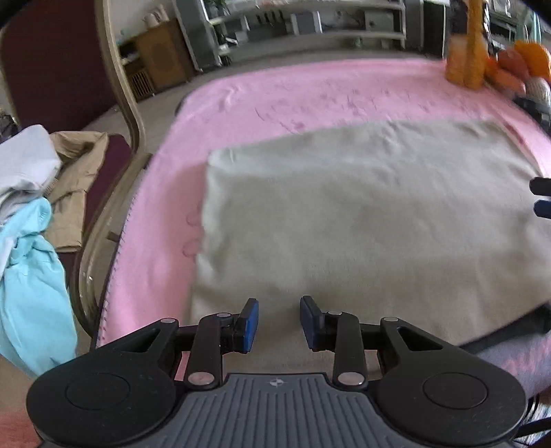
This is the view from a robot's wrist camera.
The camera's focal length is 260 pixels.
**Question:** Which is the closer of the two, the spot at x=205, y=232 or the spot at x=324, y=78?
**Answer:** spot at x=205, y=232

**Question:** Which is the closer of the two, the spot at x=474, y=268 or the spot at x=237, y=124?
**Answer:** spot at x=474, y=268

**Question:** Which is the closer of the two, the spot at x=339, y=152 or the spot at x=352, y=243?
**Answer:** spot at x=352, y=243

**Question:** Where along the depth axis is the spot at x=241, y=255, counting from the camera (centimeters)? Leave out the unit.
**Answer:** 20.8

